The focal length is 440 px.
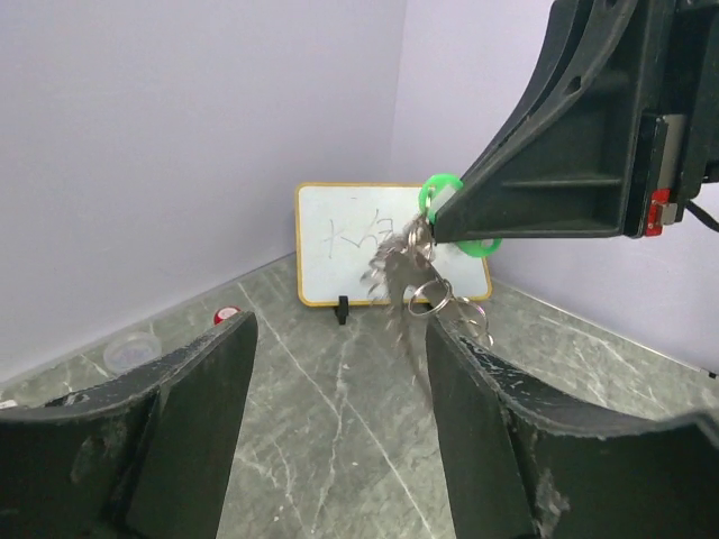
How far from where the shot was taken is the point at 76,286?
556 mm

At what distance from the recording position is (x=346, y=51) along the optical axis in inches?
28.11

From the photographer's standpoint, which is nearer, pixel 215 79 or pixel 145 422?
pixel 145 422

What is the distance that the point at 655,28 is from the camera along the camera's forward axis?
0.163 m

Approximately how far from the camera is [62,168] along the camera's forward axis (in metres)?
0.488

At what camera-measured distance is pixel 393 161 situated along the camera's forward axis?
0.905m

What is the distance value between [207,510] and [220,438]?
0.017m

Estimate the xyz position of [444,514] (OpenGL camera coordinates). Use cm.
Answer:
(8.1, -22.9, -41.3)

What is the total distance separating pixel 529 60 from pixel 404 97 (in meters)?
0.242

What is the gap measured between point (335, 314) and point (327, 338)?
0.054 m

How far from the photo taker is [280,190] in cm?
74.1

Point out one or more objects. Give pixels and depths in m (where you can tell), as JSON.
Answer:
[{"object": "hanging keyring", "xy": [398, 272]}, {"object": "green key", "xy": [442, 186], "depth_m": 0.196}]

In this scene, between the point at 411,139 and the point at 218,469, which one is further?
the point at 411,139

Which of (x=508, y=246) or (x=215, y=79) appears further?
(x=508, y=246)

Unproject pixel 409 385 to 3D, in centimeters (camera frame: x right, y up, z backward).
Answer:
(6.4, -14.2, -55.2)

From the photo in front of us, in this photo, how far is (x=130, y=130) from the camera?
1.726ft

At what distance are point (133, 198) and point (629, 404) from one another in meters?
0.681

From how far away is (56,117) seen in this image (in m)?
0.464
